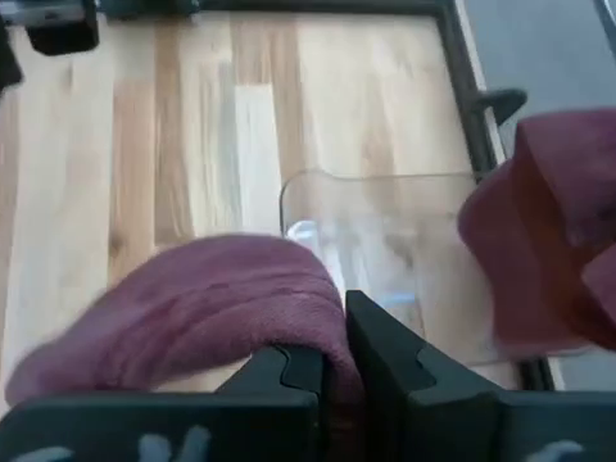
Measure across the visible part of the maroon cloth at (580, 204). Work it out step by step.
Physical size ≈ 16.4 cm
Endpoints: (580, 112), (580, 343)
Size in the image = 343 − 112 = 231 px
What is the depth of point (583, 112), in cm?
29.8
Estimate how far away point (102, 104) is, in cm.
44.3
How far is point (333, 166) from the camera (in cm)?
45.9
